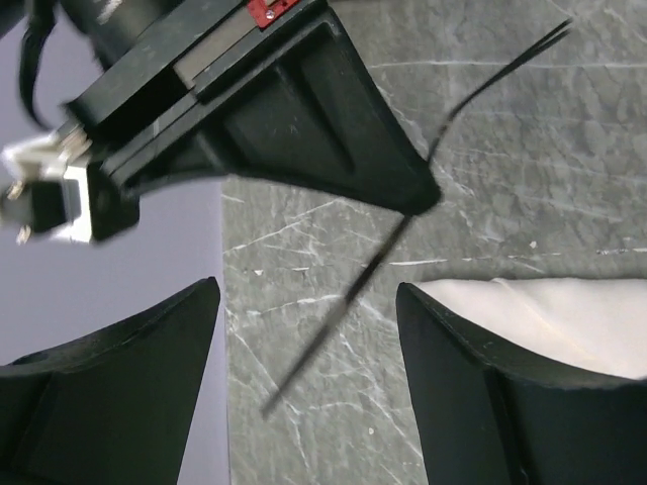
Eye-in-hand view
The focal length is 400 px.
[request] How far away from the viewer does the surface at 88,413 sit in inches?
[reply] Around 2.7 inches.
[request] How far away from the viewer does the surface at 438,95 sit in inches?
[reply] Around 14.8 inches.
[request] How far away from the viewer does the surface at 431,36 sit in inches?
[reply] Around 15.1 inches.
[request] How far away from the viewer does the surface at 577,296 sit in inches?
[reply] Around 11.1 inches.
